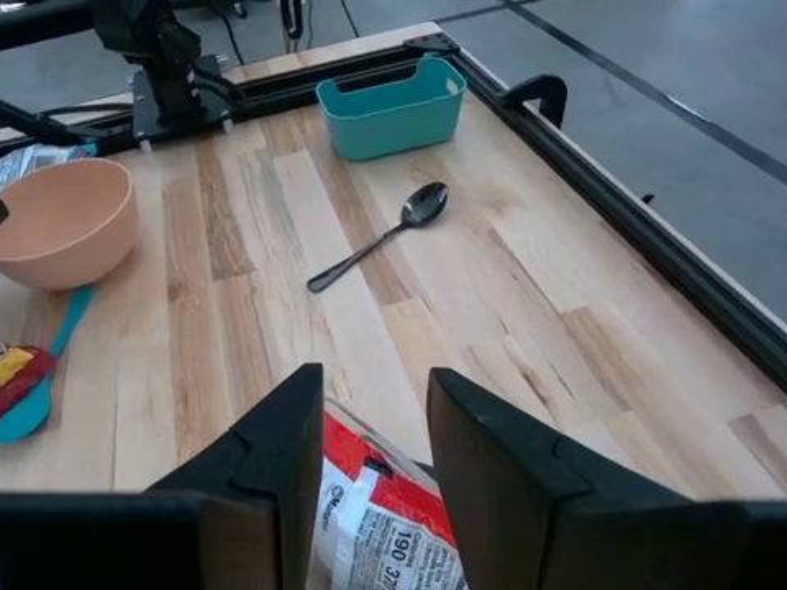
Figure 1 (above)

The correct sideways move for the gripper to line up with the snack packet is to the right.
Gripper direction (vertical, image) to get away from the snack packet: up.
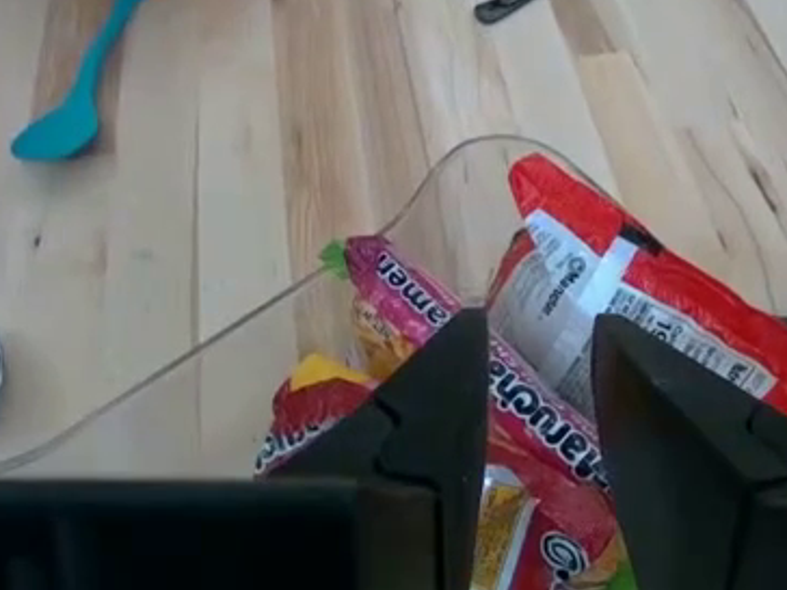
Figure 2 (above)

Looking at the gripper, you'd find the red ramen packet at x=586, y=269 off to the right in this shot.
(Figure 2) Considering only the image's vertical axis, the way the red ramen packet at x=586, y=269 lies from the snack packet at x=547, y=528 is up.
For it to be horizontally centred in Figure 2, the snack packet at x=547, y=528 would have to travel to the left.
